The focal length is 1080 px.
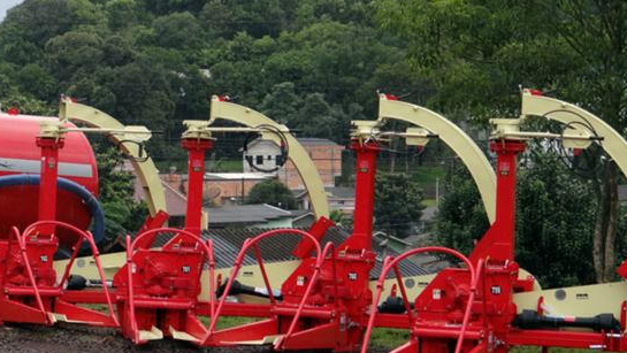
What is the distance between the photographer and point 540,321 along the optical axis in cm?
1031

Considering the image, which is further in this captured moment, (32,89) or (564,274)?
(32,89)

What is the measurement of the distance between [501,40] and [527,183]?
8.88 m

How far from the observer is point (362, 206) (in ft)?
38.3

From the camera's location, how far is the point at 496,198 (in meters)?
10.6

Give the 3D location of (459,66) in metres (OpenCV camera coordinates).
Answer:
(2.01, -1.53, 15.15)

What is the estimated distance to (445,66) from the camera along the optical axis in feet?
50.8

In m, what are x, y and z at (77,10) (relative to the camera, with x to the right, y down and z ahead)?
(-16.40, -11.55, 74.07)

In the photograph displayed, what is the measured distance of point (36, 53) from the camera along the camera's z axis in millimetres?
64443

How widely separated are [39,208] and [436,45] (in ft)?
19.4

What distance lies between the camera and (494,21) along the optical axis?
14.8 metres

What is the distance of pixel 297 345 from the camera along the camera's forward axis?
10995 mm

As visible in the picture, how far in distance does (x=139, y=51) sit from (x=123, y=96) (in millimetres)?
11437

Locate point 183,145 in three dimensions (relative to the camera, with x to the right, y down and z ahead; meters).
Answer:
(-1.53, -0.37, 12.60)

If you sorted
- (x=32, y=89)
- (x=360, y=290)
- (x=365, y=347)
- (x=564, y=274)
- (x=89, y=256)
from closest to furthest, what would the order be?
1. (x=365, y=347)
2. (x=360, y=290)
3. (x=89, y=256)
4. (x=564, y=274)
5. (x=32, y=89)

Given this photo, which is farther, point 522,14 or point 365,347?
point 522,14

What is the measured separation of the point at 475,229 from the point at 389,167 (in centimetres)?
4118

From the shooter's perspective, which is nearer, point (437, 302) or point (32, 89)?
point (437, 302)

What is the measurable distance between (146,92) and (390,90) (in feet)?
38.7

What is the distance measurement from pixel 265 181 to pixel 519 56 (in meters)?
48.8

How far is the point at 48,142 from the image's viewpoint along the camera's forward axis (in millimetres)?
13272

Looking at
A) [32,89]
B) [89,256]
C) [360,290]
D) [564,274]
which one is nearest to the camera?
[360,290]

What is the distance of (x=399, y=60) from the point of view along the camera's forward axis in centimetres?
5245
